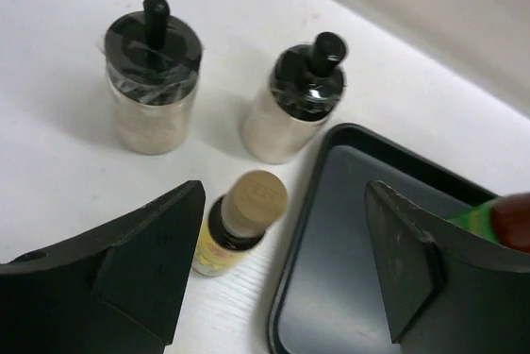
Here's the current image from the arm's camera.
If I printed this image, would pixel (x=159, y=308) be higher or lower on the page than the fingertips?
Pixel (x=159, y=308) is lower in the image.
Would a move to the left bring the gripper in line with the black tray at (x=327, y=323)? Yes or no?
no
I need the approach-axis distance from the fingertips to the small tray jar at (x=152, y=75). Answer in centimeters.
I'd say 10.2 cm.
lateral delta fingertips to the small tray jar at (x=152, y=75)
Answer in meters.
That's 0.086 m left.
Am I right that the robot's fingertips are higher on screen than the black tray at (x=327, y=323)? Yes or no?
Yes.
